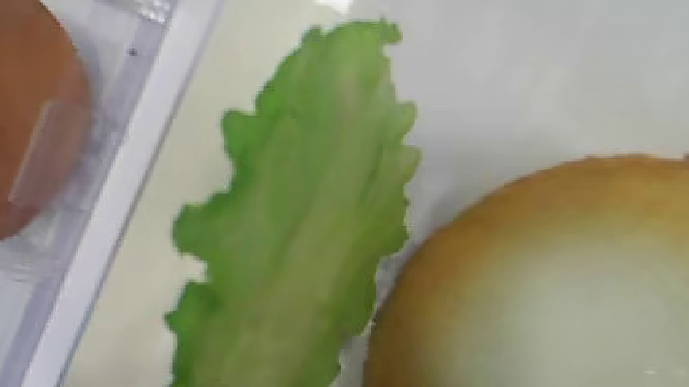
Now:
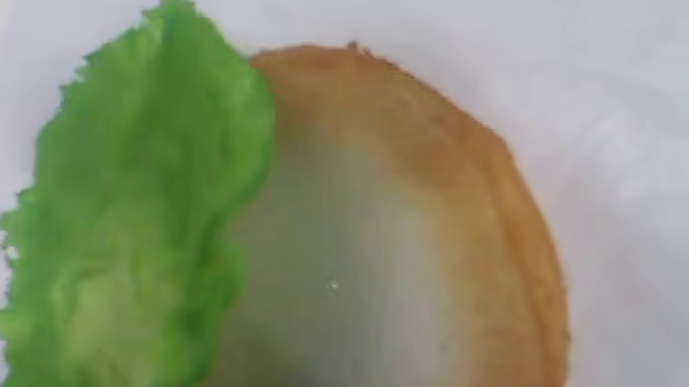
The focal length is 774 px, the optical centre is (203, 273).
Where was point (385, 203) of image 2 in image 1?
out of view
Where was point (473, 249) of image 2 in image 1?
out of view
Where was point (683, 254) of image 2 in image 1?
out of view
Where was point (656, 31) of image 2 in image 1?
out of view
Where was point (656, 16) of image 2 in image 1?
out of view
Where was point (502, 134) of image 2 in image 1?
out of view
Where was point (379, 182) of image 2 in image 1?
out of view
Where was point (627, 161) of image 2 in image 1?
out of view
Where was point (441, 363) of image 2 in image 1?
out of view
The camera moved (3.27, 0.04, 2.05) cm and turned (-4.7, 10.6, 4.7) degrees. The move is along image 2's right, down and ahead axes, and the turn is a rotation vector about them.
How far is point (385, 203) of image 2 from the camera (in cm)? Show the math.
Match in image 1: out of view, so can't triangulate
Depth by eye ≈ 12.4 cm
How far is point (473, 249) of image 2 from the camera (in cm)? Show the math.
Match in image 1: out of view, so can't triangulate
Depth by eye ≈ 11.7 cm
